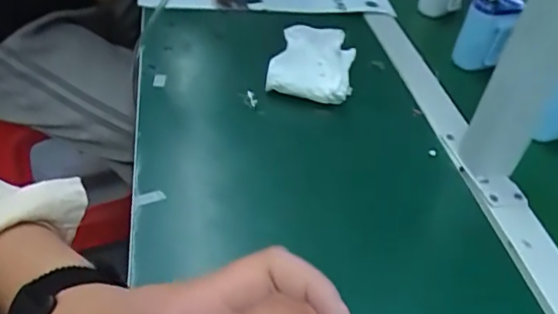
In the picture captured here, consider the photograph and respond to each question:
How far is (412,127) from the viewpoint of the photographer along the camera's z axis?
0.543 meters

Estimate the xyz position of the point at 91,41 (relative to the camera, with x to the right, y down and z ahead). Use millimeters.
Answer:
(-327, -201, 891)

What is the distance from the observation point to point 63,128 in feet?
2.683

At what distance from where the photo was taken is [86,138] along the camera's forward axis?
811mm

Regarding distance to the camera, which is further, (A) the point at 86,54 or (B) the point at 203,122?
(A) the point at 86,54

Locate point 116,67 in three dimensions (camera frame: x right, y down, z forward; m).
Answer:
(-0.287, -0.158, 0.905)

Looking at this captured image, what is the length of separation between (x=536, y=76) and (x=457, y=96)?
28.4cm

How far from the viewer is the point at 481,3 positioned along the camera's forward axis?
0.550m

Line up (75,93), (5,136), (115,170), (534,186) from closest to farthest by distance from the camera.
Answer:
(534,186) → (75,93) → (115,170) → (5,136)

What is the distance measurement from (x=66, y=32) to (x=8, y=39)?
3.72 inches

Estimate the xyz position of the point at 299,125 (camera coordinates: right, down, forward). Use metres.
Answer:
(0.023, -0.034, 0.559)

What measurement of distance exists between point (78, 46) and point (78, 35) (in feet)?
0.069

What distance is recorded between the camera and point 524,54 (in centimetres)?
38.1

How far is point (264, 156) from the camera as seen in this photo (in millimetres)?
657

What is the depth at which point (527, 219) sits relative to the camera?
16.85 inches

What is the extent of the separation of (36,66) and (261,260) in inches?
27.80

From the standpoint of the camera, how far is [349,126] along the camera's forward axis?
58.2cm

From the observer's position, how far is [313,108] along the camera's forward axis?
0.525 metres

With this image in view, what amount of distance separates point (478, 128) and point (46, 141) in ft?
2.740

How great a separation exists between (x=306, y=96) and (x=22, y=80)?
1.622 ft

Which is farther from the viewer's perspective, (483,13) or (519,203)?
(483,13)

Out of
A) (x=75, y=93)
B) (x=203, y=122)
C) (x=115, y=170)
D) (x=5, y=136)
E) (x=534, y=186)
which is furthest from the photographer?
(x=5, y=136)
